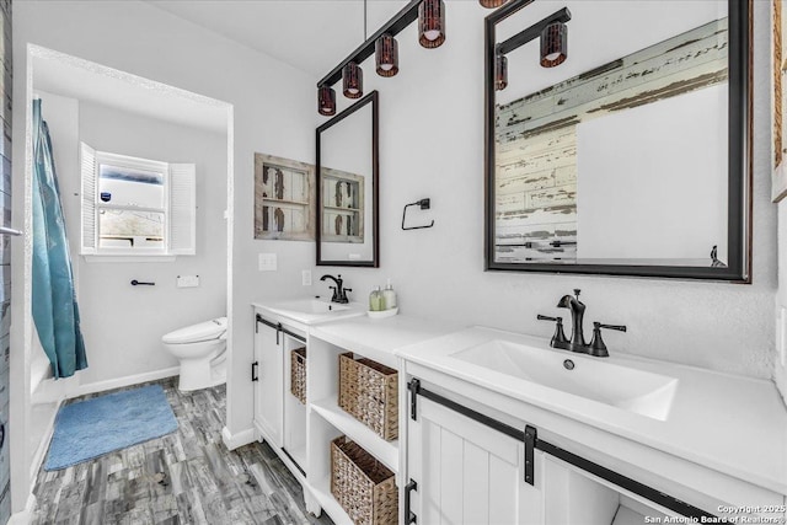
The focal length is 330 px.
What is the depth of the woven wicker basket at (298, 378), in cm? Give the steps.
Opposite edges: (302, 346), (302, 403)
Physical size ≈ 29.4 cm
Size in the image = 403 - 346 = 57 px
Depth = focal length × physical size / size in the image = 330 × 29.4 / 57 = 170.2 cm
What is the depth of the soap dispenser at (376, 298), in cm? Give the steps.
Opposite edges: (377, 287), (377, 311)
Physical size ≈ 12.8 cm
Size in the image = 311 - 287 = 24 px
Depth = focal length × physical size / size in the image = 330 × 12.8 / 24 = 176.0 cm
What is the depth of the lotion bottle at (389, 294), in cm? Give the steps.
Opposite edges: (388, 279), (392, 309)
Physical size ≈ 16.2 cm
Size in the image = √((392 - 388)² + (309 - 279)²) = 30 px
Depth = focal length × physical size / size in the image = 330 × 16.2 / 30 = 178.2 cm
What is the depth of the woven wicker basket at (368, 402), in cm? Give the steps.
Opposite edges: (340, 354), (396, 438)
Physical size ≈ 39.1 cm
Size in the image = √((396 - 340)² + (438 - 354)²) = 101 px
Depth = focal length × physical size / size in the image = 330 × 39.1 / 101 = 127.8 cm
